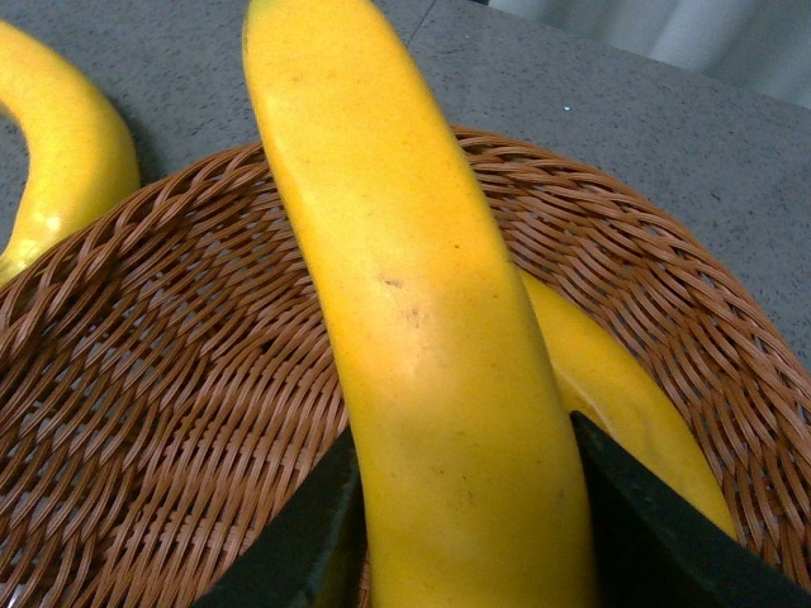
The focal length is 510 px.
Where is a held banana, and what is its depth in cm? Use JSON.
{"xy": [418, 318], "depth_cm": 7.1}
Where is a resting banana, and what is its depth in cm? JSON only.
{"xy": [635, 392], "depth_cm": 15.8}
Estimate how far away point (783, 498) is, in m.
0.146
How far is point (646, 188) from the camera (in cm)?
27.2
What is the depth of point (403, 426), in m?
0.070
